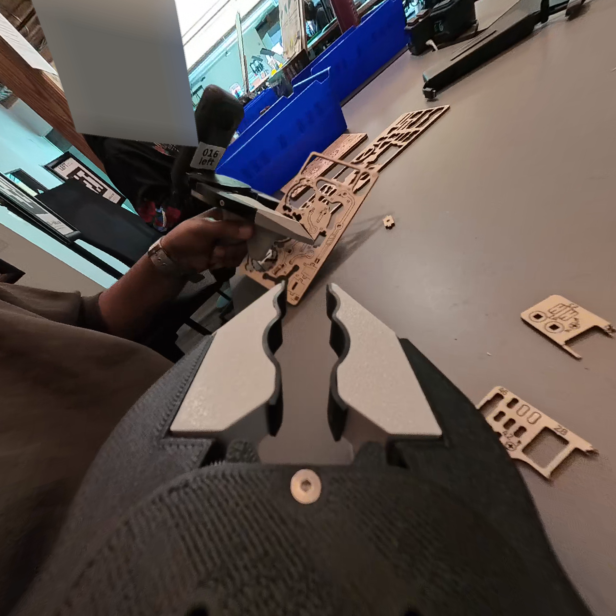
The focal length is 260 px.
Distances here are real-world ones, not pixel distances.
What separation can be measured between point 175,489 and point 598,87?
392 millimetres

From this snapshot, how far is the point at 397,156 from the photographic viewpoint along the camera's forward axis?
1.138 feet

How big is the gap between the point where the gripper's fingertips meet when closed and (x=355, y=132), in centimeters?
48.1

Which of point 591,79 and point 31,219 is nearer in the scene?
point 591,79

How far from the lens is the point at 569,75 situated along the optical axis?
0.251 meters

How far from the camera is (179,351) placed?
438 millimetres

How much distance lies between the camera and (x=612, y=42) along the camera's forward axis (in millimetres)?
245

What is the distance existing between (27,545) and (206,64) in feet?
21.403

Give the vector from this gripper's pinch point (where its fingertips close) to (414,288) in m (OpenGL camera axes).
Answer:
(0.083, 0.001, -0.049)

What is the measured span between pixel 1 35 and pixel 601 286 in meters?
2.125

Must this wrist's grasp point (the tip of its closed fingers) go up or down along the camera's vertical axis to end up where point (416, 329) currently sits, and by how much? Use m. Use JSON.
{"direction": "down", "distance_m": 0.029}

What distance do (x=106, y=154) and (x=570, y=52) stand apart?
146.6 centimetres

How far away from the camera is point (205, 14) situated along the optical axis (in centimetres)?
428.1

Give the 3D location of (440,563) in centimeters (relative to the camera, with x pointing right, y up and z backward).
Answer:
(2.1, -4.0, -4.1)

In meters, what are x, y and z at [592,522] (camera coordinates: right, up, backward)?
(0.104, -0.078, -0.094)

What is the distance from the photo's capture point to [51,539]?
0.476ft

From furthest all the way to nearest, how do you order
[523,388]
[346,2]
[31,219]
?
[346,2]
[31,219]
[523,388]

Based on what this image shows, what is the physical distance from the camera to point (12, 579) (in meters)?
0.126

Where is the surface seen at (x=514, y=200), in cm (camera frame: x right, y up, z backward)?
(15.9, 8.3, -19.9)

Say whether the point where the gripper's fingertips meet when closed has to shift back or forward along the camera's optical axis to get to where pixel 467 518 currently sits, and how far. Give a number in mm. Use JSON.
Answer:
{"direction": "back", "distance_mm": 107}

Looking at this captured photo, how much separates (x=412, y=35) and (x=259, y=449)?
0.822 m

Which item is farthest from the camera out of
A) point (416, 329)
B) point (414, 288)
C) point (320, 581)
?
point (414, 288)

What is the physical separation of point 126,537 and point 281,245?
0.934 feet

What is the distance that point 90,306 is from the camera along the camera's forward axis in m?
0.359

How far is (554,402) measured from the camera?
11.9 cm

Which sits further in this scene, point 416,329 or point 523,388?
point 416,329

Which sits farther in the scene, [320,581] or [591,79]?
[591,79]
